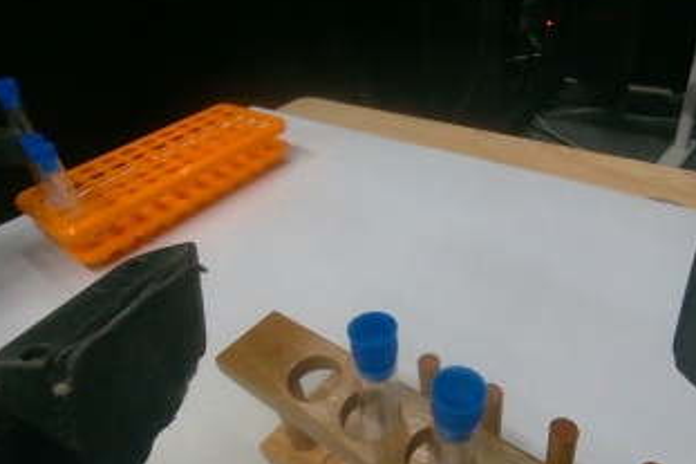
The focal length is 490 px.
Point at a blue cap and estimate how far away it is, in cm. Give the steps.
Position in the image: (370, 330)
Opposite edges: (372, 312), (372, 379)
Size in pixels = 379 − 312 = 67 px
Real size ≈ 2.2 cm
Distance from the camera = focal length × real size / size in pixels = 490 × 2.2 / 67 = 16.1 cm
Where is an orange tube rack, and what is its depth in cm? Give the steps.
Position in the image: (144, 184)
Opposite edges: (49, 234), (284, 127)
Size in pixels = √((284 − 49)² + (234 − 127)²) = 258 px
Real size ≈ 23.5 cm
Distance from the camera = focal length × real size / size in pixels = 490 × 23.5 / 258 = 44.6 cm
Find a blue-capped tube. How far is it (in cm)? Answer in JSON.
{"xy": [459, 391], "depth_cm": 14.0}
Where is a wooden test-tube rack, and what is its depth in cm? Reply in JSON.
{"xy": [283, 364], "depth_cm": 20.1}
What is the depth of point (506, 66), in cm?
176.1
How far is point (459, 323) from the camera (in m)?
0.321
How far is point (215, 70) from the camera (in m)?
1.303
